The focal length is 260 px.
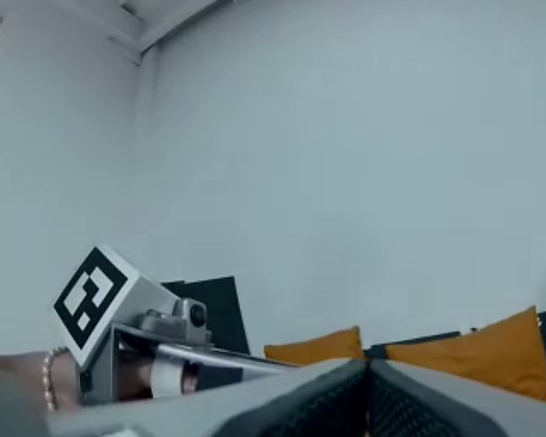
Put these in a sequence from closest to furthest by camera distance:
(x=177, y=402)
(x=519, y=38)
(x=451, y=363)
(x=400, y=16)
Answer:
(x=177, y=402) → (x=451, y=363) → (x=519, y=38) → (x=400, y=16)

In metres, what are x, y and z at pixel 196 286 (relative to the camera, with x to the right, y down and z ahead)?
(-0.326, 0.275, 1.100)

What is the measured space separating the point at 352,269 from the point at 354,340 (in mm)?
282

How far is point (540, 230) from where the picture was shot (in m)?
0.598

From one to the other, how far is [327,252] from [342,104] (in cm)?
65.3

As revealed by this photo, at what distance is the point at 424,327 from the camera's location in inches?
31.80

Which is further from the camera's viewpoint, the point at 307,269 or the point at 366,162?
the point at 307,269

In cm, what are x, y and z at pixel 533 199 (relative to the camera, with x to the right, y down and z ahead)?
(93.5, -8.9, 62.1)

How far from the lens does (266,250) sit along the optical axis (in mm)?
1196

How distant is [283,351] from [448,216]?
2.787 ft

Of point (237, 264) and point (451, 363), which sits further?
point (237, 264)

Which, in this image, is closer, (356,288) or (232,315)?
(356,288)

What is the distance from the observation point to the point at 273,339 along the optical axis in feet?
3.783

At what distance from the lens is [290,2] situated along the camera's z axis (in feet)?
4.280

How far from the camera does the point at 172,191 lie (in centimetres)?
156.6

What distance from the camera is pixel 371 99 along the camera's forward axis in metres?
0.996

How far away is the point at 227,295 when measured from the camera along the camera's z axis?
1224mm

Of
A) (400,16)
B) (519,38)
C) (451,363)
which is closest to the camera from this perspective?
(451,363)

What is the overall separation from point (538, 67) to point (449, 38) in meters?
0.422

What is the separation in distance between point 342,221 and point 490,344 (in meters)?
0.712

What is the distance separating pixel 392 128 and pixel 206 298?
105.7cm

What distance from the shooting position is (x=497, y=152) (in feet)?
2.324

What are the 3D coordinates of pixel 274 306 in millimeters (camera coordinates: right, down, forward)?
(-5, 397, 1156)
